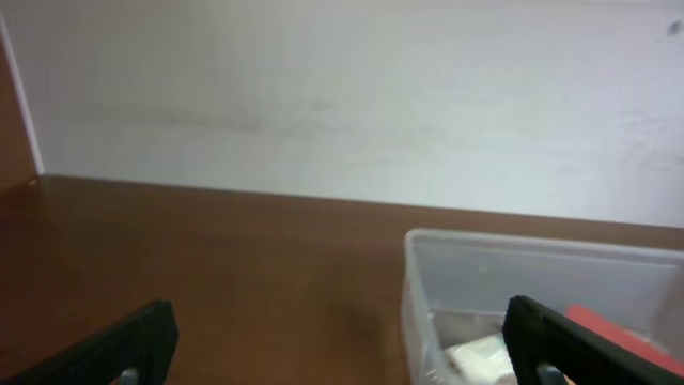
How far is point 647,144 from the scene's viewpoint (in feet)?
1.973

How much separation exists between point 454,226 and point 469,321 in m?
0.229

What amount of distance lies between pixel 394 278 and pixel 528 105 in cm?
37.9

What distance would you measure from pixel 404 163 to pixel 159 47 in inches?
17.95

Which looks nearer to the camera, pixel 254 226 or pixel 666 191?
pixel 254 226

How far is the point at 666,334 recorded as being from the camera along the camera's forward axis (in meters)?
0.373

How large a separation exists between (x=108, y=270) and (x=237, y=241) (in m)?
0.159

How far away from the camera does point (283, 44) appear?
55.7 cm

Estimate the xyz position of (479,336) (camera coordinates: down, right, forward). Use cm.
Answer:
(15.4, 14.7, 37.2)

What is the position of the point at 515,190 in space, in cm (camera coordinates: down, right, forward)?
(-0.5, 32.1, 64.3)

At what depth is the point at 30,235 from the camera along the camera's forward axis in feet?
1.549

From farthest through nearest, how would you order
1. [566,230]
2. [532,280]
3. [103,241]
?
[566,230] > [103,241] > [532,280]

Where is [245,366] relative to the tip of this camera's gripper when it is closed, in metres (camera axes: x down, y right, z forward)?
(0.124, -0.089, 0.221)

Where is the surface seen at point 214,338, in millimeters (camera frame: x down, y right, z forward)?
(143, -128, 342)

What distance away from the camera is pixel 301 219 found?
57.2 cm

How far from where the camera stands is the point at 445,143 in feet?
2.008

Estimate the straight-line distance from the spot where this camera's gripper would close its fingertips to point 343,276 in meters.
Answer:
0.361

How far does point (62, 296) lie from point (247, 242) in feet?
0.703

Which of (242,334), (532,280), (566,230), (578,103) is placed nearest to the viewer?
(242,334)

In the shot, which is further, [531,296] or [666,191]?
[666,191]

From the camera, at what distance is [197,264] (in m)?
0.445

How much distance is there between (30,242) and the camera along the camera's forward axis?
46.0 cm

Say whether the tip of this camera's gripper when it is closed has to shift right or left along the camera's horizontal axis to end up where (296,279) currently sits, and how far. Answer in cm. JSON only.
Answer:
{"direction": "left", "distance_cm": 5.7}

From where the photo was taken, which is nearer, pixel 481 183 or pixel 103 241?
pixel 103 241

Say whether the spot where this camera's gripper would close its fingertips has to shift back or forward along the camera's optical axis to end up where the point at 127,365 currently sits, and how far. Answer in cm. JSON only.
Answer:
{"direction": "back", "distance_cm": 2.0}

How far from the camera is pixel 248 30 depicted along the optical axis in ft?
1.806

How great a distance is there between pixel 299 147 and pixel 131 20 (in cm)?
33.3
